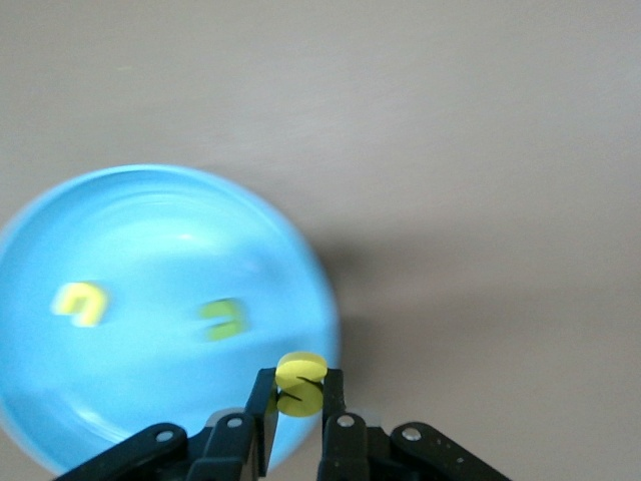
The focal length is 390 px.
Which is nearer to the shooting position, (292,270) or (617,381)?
(292,270)

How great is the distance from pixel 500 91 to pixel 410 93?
0.054m

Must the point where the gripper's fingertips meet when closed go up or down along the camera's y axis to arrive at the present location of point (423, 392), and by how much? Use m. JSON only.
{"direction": "down", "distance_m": 0.033}

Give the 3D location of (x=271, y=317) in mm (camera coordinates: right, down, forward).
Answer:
(-31, 43, 233)

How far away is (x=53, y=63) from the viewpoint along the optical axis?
0.219 meters

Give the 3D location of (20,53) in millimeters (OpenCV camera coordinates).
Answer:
(-171, -108, 218)

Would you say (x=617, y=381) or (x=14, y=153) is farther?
(x=617, y=381)

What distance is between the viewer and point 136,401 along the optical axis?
236 mm

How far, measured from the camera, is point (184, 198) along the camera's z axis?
0.221 meters

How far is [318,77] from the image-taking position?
0.737 feet

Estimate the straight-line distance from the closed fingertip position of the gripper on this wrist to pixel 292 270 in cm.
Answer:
7.7

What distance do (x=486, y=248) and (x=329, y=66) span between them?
0.475 ft

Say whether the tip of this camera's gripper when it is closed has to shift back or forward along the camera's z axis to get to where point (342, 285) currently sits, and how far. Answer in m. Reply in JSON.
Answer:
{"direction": "forward", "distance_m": 0.076}

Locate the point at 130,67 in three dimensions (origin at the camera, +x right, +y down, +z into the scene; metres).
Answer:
(-0.111, -0.102, 0.221)

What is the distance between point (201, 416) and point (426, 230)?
179 mm

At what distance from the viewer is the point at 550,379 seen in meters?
0.253

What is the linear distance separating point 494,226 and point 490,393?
109mm

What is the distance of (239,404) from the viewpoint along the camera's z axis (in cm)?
23.8

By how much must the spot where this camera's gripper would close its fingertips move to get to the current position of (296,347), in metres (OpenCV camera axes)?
(-0.006, -0.001, 0.068)

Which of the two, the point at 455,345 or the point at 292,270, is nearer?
the point at 292,270

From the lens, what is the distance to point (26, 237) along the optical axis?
21.1 centimetres

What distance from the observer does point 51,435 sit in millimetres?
226

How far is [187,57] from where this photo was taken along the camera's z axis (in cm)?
22.1

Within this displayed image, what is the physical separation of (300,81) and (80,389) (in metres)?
0.226

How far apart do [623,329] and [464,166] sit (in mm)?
151
